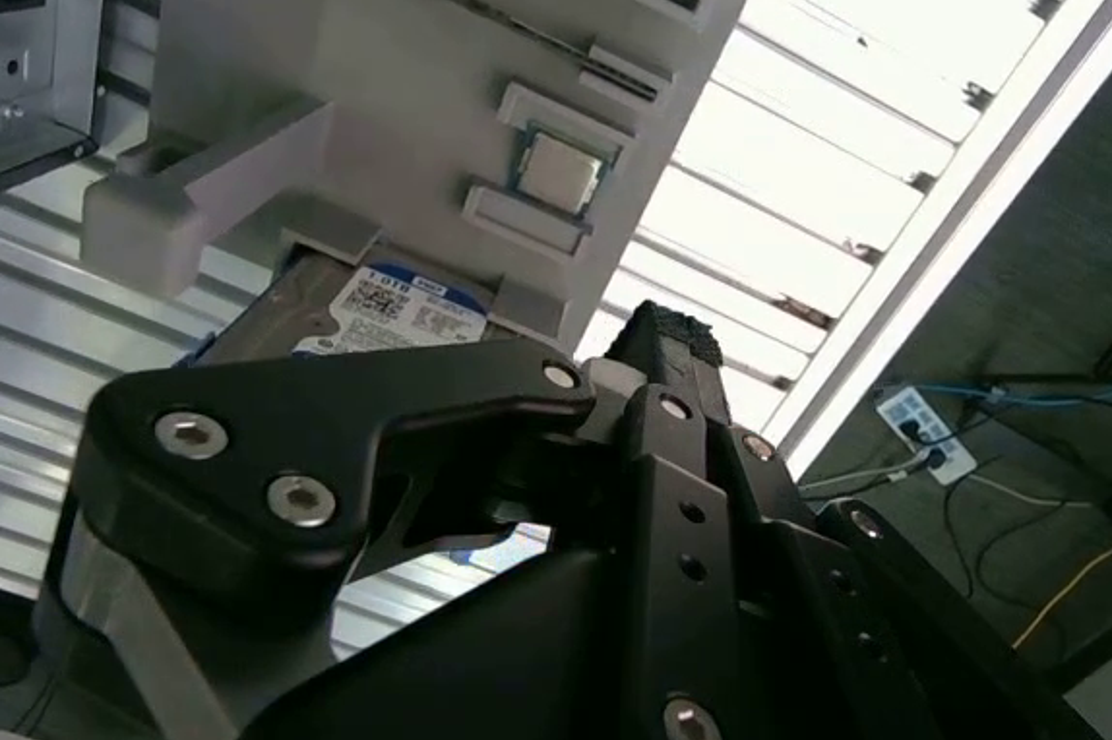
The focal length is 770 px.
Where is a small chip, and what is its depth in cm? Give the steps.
Location: (562, 175)
Edge pixels: (524, 159), (595, 189)
Apparent size = sqrt((595 - 524)^2 + (189 - 159)^2) = 77 px
Real size: about 3.3 cm
Distance = focal length * real size / apparent size = 770 * 3.3 / 77 = 33.0 cm
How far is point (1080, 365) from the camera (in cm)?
131.2
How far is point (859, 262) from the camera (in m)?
0.368
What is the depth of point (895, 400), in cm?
135.5
